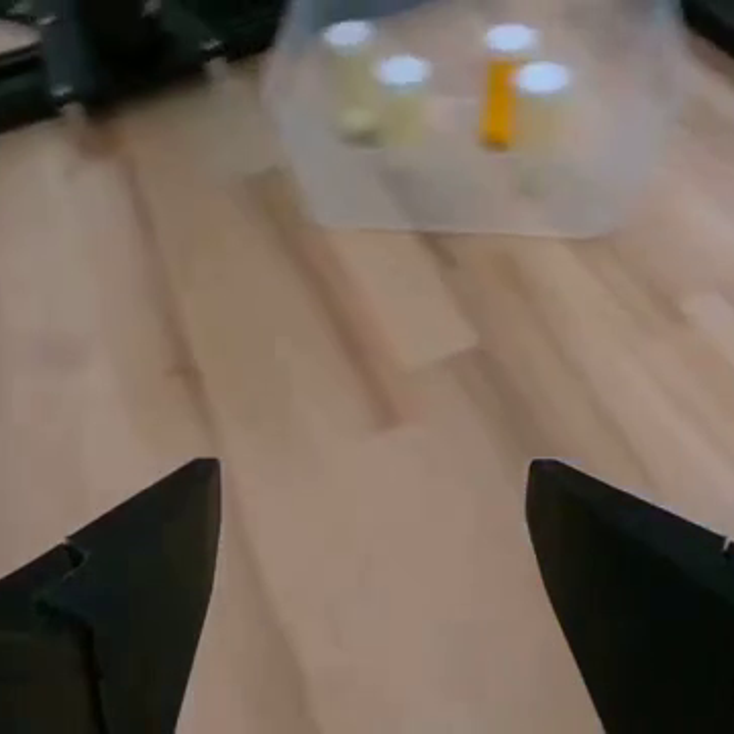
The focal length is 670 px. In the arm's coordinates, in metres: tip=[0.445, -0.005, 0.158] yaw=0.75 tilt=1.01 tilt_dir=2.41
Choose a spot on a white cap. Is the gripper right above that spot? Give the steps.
White cap: at (543, 78)
Going straight down, the gripper lands at: (410, 692)
Offset right in the image ~ 0.090 m
Offset up in the image ~ 0.270 m
Image right, in the arm's axes = (cos(yaw), sin(yaw)) = (cos(0.75), sin(0.75)) = (0.732, 0.682)
Image up, in the arm's axes = (-sin(yaw), cos(yaw)) = (-0.682, 0.732)
Move = offset right * image right + offset up * image up = 0.090 * (0.732, 0.682) + 0.270 * (-0.682, 0.732) = (-0.118, 0.259) m
Target = tip + move = (0.445, -0.005) + (-0.118, 0.259) = (0.327, 0.254) m
Length of the move = sqrt((-0.118)**2 + 0.259**2) = 0.285 m
Lined up (within 0.02 m)? 0.285 >= 0.02, so no
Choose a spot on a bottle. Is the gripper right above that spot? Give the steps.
Bottle: at (512, 41)
Going straight down, the gripper lands at: (410, 692)
Offset right in the image ~ 0.082 m
Offset up in the image ~ 0.311 m
Image right, in the arm's axes = (cos(yaw), sin(yaw)) = (cos(0.75), sin(0.75)) = (0.732, 0.682)
Image up, in the arm's axes = (-sin(yaw), cos(yaw)) = (-0.682, 0.732)
Move = offset right * image right + offset up * image up = 0.082 * (0.732, 0.682) + 0.311 * (-0.682, 0.732) = (-0.152, 0.284) m
Target = tip + move = (0.445, -0.005) + (-0.152, 0.284) = (0.293, 0.279) m
Length of the move = sqrt((-0.152)**2 + 0.284**2) = 0.322 m
Lined up (within 0.02 m)? 0.322 >= 0.02, so no
